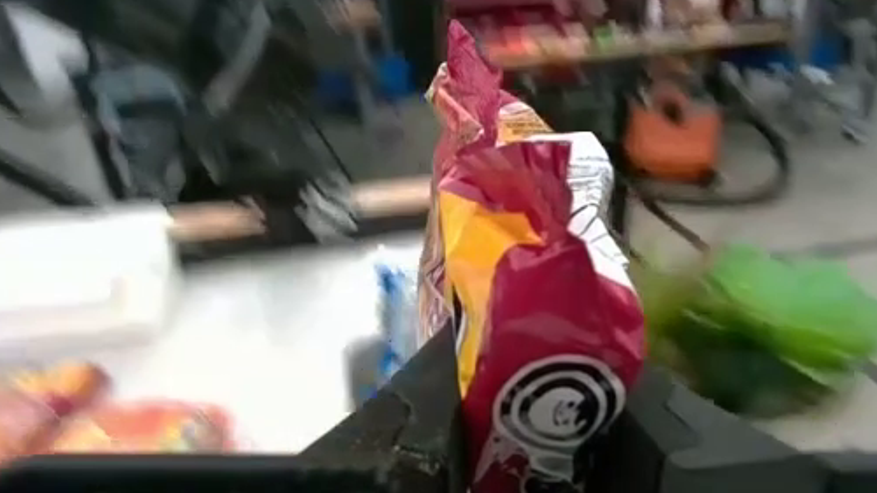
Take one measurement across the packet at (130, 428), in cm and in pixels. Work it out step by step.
Physical size ≈ 11.6 cm
Edges: (65, 428), (228, 428)
Size in the image = 228 − 65 = 163 px
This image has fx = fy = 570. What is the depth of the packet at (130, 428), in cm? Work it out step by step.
Distance from the camera = focal length × physical size ÷ size in the image = 570 × 11.6 ÷ 163 = 40.6 cm
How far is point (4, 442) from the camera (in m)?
0.393
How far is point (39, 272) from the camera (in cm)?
58.5
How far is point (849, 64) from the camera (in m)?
3.344
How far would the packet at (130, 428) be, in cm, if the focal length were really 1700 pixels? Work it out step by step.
Distance from the camera = focal length × physical size ÷ size in the image = 1700 × 11.6 ÷ 163 = 121.0 cm
